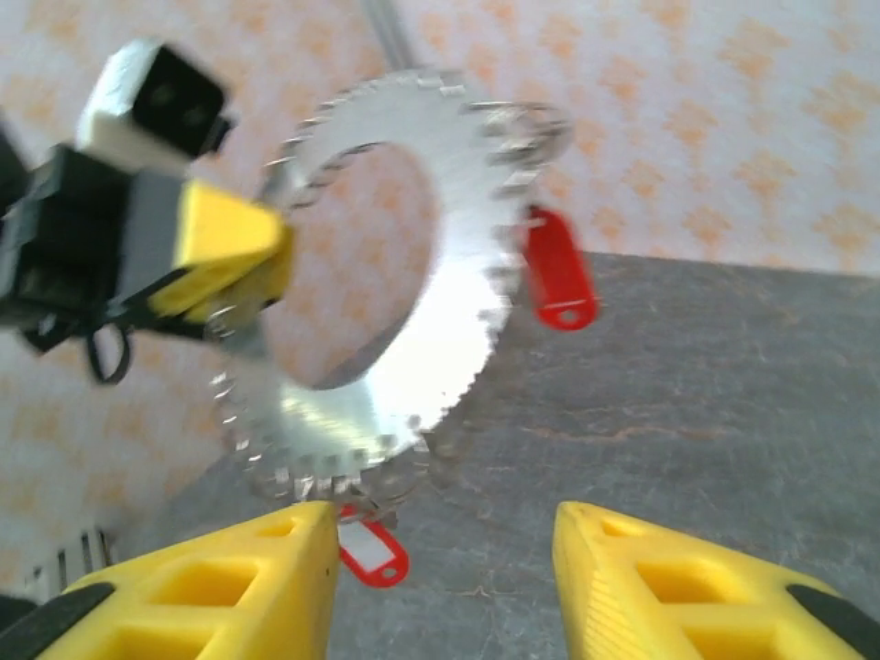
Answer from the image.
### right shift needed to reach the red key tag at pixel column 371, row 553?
no

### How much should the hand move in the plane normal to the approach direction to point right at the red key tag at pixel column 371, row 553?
left: 0.030 m, then down: 0.102 m

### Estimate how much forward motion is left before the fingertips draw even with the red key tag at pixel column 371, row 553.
0.083 m

